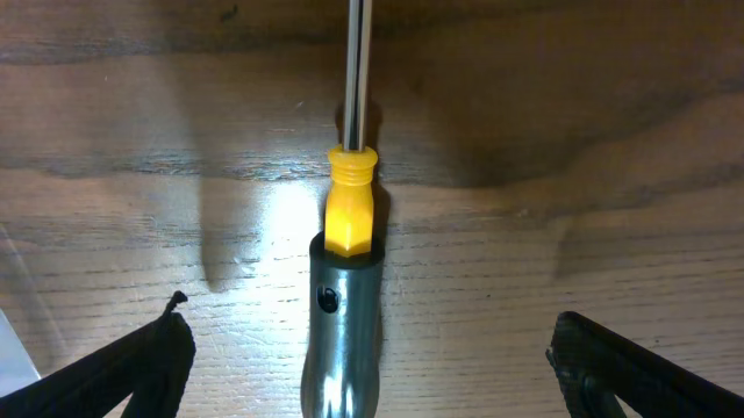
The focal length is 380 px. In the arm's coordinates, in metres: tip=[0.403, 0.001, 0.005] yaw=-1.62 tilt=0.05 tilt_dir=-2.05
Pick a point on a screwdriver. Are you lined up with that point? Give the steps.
Screwdriver: pixel (347, 314)
Spot straight below the gripper: (367, 345)
Error right in the image ≈ -0.005 m
Error up in the image ≈ 0.011 m
Image right, in the arm's axes = (cos(yaw), sin(yaw)) = (cos(-1.62), sin(-1.62)) = (-0.049, -0.999)
Image up, in the arm's axes = (-sin(yaw), cos(yaw)) = (0.999, -0.049)
Move = error right * image right + error up * image up = -0.005 * (-0.049, -0.999) + 0.011 * (0.999, -0.049) = (0.011, 0.004) m
Target = tip + move = (0.403, 0.001) + (0.011, 0.004) = (0.414, 0.005) m
Distance to move = sqrt(0.011^2 + 0.004^2) = 0.012 m
Lined up (within 0.02 m)? 0.012 < 0.02, so yes
